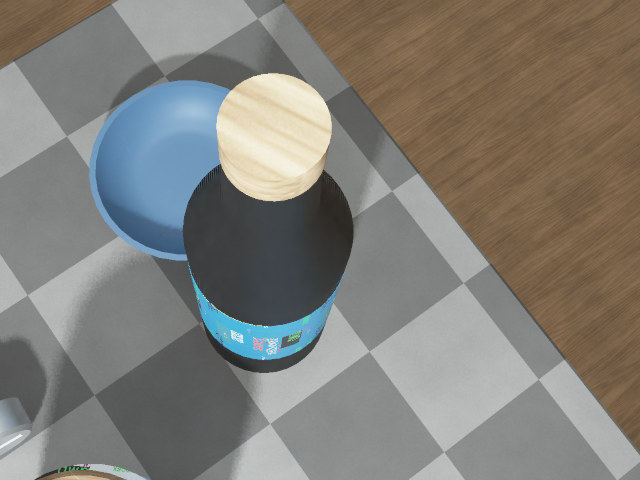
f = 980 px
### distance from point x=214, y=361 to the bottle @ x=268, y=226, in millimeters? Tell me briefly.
I'd say 193 millimeters.

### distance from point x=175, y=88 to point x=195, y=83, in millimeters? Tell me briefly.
I'd say 10 millimeters.

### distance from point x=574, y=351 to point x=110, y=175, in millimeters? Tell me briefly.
I'd say 999 millimeters.

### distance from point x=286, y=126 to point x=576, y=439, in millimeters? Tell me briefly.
I'd say 280 millimeters.

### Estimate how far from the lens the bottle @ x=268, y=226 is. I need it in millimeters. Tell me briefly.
I'd say 289 millimeters.

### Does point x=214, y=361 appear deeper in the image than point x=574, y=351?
No.

